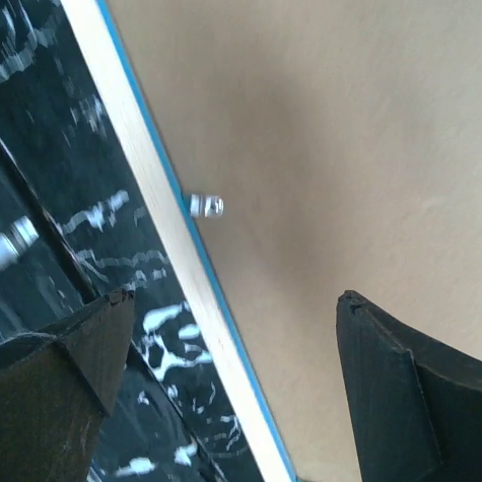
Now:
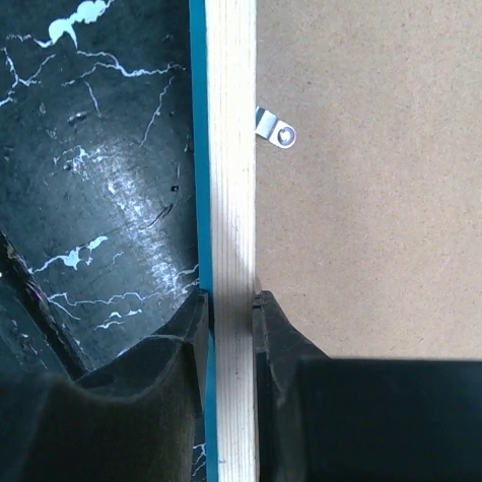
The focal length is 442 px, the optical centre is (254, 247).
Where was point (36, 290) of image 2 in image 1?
[67, 249]
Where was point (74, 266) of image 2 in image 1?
[100, 224]
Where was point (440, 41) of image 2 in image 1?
out of view
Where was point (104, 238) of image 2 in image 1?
[125, 196]
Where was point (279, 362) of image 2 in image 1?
on the gripper
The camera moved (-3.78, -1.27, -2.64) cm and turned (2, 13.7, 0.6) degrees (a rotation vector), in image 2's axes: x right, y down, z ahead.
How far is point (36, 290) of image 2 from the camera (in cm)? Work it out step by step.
Match in image 1: (67, 249)
Lens distortion: small
Without the rotation = (67, 249) rotated by (-2, -13.7, -0.6) degrees = (-75, 269)
Parallax in x = -75 - 36 = -111 px
Pixels from centre = -75 - 254 = -329 px
Depth = (focal length × move right - pixels from centre × move ahead) / parallax = (442 × (-3.78) - (-329) × (-2.64)) / (-111) = (-1670.76 - 868.56) / (-111) = -2539.32 / (-111) = 22.9 cm
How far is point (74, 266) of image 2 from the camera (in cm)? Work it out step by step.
Match in image 1: (100, 224)
Lens distortion: small
Without the rotation = (100, 224) rotated by (-2, -13.7, -0.6) degrees = (-32, 240)
Parallax in x = -32 - 74 = -106 px
Pixels from centre = -32 - 254 = -286 px
Depth = (focal length × move right - pixels from centre × move ahead) / parallax = (442 × (-3.78) - (-286) × (-2.64)) / (-106) = (-1670.76 - 755.04) / (-106) = -2425.8 / (-106) = 22.9 cm
